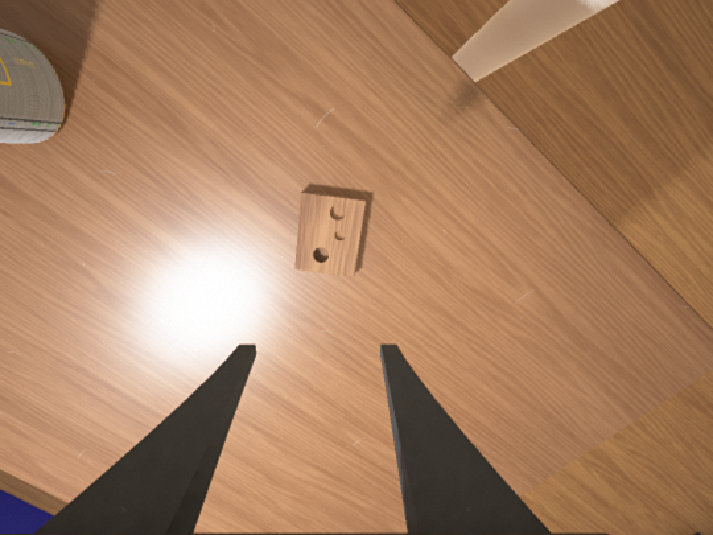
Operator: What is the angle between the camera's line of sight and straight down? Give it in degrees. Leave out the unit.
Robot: 19
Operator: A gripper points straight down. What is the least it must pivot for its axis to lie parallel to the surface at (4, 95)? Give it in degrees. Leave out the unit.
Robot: 0
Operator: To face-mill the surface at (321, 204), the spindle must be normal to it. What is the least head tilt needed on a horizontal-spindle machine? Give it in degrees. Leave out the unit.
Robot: 90
